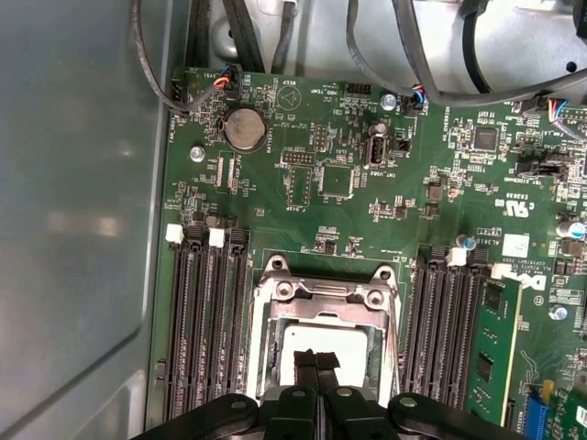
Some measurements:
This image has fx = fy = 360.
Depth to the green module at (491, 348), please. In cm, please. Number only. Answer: 17.0
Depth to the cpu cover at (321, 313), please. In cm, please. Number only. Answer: 18.4
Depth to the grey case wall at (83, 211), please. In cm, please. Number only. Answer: 12.5
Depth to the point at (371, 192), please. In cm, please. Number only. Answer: 18.7
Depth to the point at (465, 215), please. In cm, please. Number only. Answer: 18.7
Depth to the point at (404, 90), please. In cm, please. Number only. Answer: 15.6
